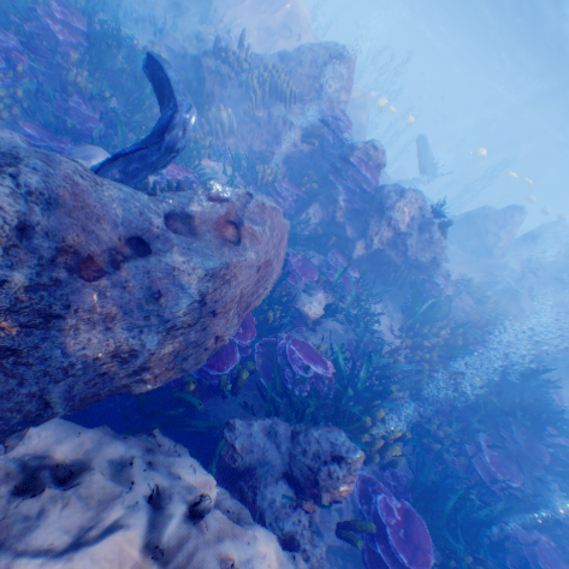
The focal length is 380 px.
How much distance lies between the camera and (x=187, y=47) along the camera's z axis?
44.7ft

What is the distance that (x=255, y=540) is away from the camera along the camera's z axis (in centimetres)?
248

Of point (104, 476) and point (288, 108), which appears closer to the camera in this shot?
point (104, 476)

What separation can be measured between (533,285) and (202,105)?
57.5 feet

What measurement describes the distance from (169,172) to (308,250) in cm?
397

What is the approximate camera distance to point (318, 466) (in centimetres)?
475

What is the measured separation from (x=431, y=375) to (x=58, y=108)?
10462mm

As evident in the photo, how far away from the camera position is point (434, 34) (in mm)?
49926

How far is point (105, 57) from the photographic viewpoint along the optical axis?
9.08 metres

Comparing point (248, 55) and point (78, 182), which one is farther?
point (248, 55)

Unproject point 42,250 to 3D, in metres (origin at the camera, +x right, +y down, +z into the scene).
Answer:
(-2.20, -0.30, 3.32)

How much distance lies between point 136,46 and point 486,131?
4784cm

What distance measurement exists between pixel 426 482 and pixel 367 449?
2.64 m

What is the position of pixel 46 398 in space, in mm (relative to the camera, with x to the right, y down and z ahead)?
(-2241, 1075, 3321)

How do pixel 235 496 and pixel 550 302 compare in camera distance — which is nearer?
pixel 235 496

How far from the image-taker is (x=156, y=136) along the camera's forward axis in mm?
5529

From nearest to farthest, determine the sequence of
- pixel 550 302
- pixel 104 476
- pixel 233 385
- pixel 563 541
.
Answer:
pixel 104 476, pixel 233 385, pixel 563 541, pixel 550 302

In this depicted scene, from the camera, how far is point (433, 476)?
7751 mm

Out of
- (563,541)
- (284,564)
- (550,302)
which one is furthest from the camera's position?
(550,302)

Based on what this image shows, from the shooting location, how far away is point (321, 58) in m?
12.8

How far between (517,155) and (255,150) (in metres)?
47.6

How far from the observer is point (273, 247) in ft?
21.4

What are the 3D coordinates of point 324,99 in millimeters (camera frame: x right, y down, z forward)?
(1180, -5876, 13149)
